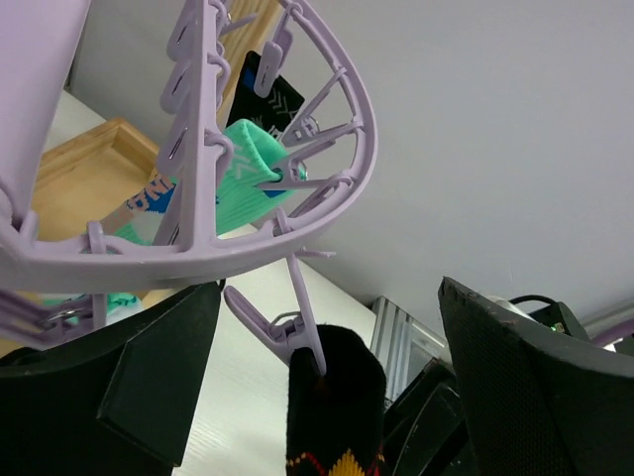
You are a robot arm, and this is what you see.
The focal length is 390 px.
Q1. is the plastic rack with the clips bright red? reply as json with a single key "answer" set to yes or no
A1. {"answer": "no"}

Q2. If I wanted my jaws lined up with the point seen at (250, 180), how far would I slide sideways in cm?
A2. I'd say 4.7 centimeters left.

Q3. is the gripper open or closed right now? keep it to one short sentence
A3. the gripper is open.

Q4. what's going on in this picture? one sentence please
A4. a close-up from a gripper camera shows a light purple plastic hanging rack with clips, a black sock with a colorful pattern held by one clip, and some mint-green fabric and a wooden tray behind it on a white surface.

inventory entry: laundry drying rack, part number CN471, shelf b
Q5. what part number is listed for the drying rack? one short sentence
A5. the part number listed is CN471.

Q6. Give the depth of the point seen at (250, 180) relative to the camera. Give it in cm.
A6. Close to 24.0 centimeters.

